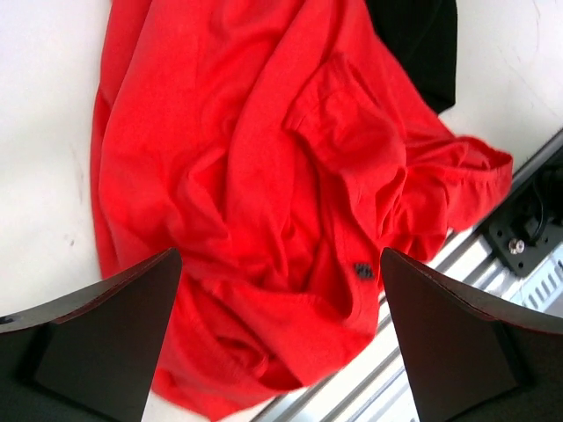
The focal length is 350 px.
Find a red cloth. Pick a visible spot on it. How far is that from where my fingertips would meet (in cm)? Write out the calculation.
Where the fingertips would meet: pixel (279, 256), depth ~ 14.9 cm
Red cloth: pixel (266, 144), depth ~ 27.0 cm
Ahead = object depth - fingertip depth = 27.0 - 14.9 = 12.1 cm
Right of the fingertips ~ -1.1 cm
Down from the fingertips ~ -7.3 cm
Straight-line distance = sqrt(ahead**2 + right**2 + down**2) = sqrt(12.1**2 + (-1.1)**2 + (-7.3)**2) = 14.2 cm
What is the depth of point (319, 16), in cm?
25.5
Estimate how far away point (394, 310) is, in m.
0.135
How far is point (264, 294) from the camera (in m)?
0.242
